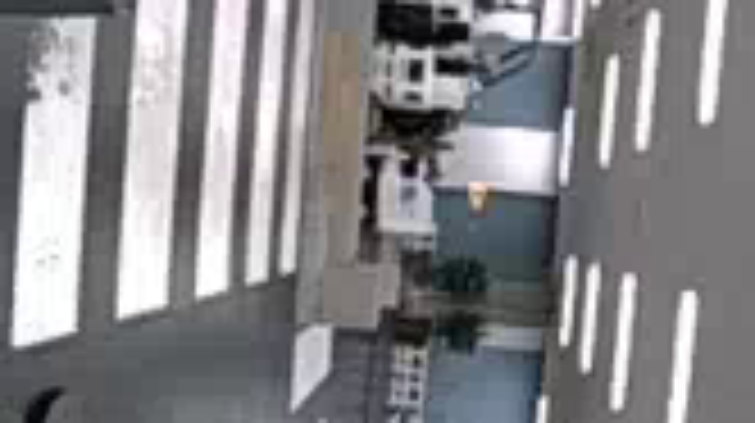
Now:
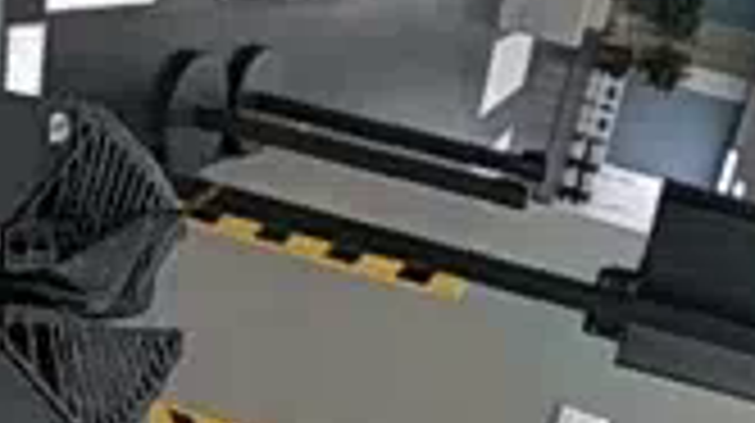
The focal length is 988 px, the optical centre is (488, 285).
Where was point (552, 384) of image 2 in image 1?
out of view
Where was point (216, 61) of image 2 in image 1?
[12, 414]
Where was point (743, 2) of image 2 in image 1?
[523, 259]
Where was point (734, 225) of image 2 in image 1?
out of view
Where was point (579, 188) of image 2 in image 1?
out of view
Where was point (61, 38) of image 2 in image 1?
out of view
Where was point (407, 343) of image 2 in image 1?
out of view
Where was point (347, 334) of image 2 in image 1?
out of view
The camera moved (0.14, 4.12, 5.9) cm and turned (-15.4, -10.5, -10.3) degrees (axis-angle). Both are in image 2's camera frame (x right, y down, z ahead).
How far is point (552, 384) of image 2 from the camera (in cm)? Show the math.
Same point in image 1: out of view, so can't triangulate
Estimated depth ≈ 243.2 cm
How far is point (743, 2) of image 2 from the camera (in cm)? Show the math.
Same point in image 1: (523, 259)
Lens distortion: small
Corrected for the turn = (523, 259) rotated by (15.4, 10.5, 10.3) degrees = (743, 6)
Shift in y = 6 − 2 = 4 px, too small to triangulate
Estimated depth ≈ 1209.8 cm
